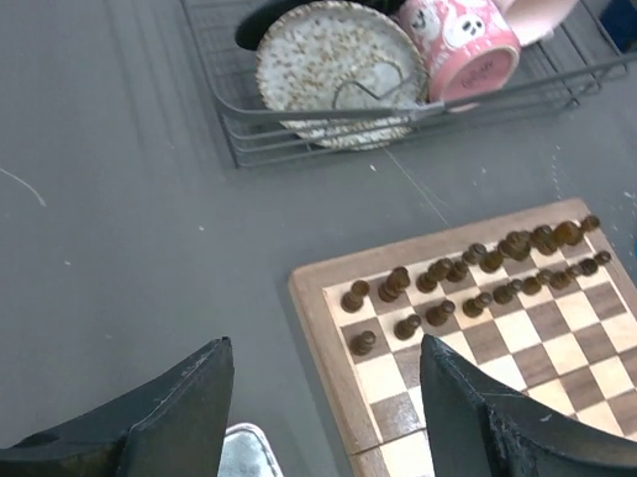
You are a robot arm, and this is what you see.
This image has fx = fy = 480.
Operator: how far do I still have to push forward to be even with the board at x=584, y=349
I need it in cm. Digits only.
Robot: 13.3
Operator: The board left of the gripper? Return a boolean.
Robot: false
